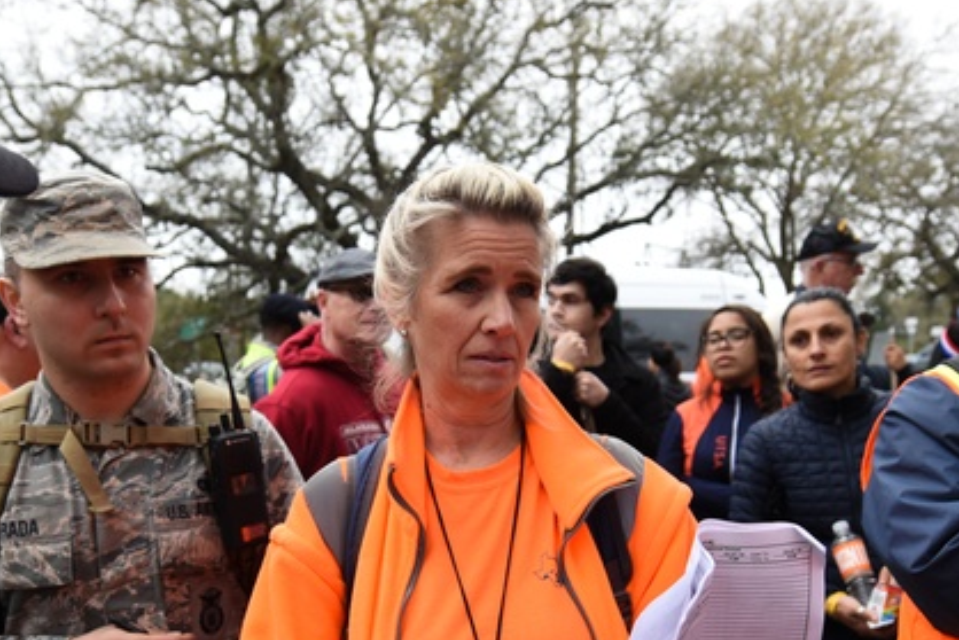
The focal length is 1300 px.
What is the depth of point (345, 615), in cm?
118.4
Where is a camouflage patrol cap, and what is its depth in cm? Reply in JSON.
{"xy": [74, 223], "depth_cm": 147.2}
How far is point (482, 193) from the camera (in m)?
1.261
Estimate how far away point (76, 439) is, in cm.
149.6
